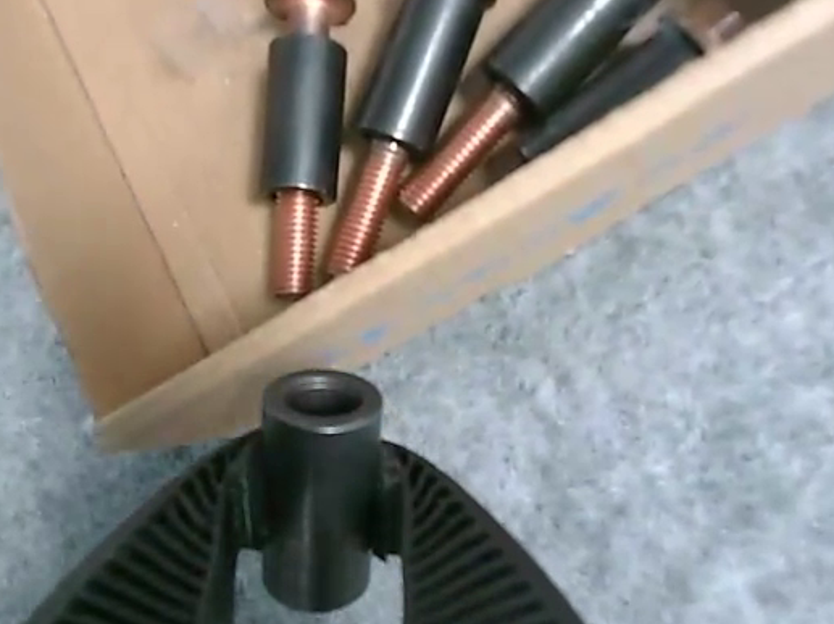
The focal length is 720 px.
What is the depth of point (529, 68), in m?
0.142
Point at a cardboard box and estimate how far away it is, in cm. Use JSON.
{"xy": [107, 54], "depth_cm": 19.4}
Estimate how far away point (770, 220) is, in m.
0.138
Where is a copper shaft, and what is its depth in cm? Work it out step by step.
Location: (462, 152)
Opposite edges: (409, 208), (513, 96)
Size in pixels = √((513 - 409)² + (208 - 96)²) = 153 px
True size ≈ 3.0 cm
Depth = focal length × true size / size in pixels = 720 × 3.0 / 153 = 14.1 cm
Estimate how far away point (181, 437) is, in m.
0.139
